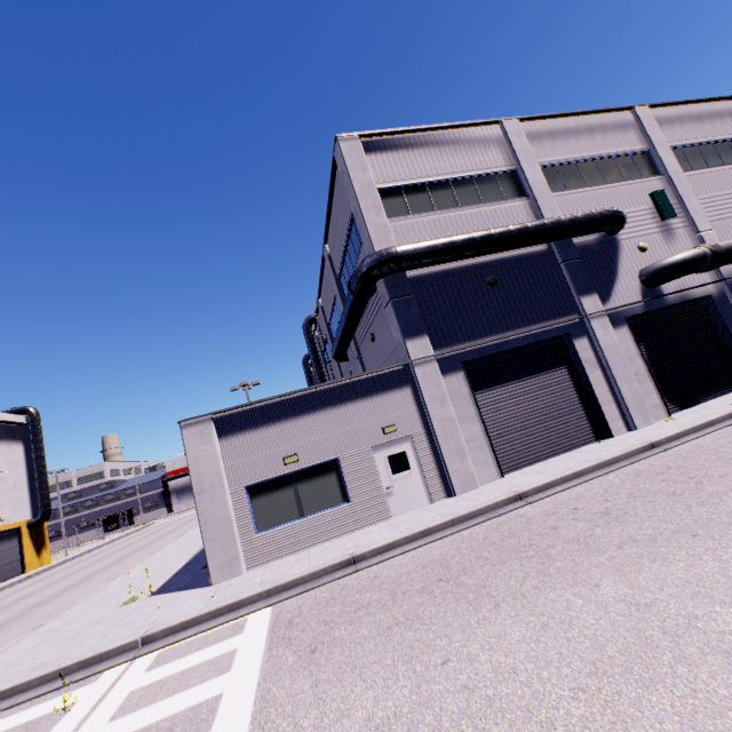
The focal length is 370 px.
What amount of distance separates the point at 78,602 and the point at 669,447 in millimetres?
21647

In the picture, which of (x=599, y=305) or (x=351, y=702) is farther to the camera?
(x=599, y=305)

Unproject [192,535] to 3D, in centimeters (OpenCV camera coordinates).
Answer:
(-1156, 1133, 2442)

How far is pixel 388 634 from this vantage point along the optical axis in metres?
5.75

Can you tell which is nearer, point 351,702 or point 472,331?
point 351,702

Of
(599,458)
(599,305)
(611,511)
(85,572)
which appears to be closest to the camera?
(611,511)

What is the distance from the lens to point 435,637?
17.4 feet

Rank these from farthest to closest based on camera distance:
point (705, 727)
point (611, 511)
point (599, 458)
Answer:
1. point (599, 458)
2. point (611, 511)
3. point (705, 727)

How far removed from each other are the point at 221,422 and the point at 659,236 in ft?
68.8

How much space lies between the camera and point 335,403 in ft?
41.9

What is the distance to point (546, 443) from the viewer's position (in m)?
14.1

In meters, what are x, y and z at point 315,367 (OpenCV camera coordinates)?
(-4.91, 0.17, 35.34)

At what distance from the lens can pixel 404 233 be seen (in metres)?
14.9

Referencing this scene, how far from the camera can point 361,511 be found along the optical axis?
1203 cm

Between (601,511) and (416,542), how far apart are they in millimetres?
4347

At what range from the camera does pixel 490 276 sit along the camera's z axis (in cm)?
1496

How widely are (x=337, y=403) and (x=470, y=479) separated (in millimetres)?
5319

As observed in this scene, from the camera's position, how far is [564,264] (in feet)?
51.6

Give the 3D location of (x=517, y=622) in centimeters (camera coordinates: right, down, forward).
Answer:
(209, 354, 505)

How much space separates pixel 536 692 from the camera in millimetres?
3797

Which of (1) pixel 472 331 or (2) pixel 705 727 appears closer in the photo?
(2) pixel 705 727

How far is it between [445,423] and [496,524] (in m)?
4.27

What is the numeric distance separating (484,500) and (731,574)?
642 cm
